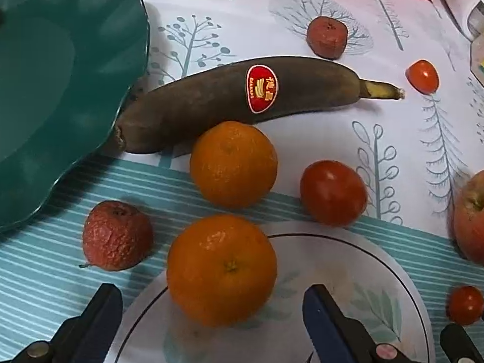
For a 6 cm opening, is the orange at <223, 260> narrow enough? -> yep
Depth of the green leaf-shaped plate from the viewer (centimeters)? Number only. -> 14.8
what depth is the orange at <223, 260> at
Report lengths in centimeters. Number only. -> 11.0
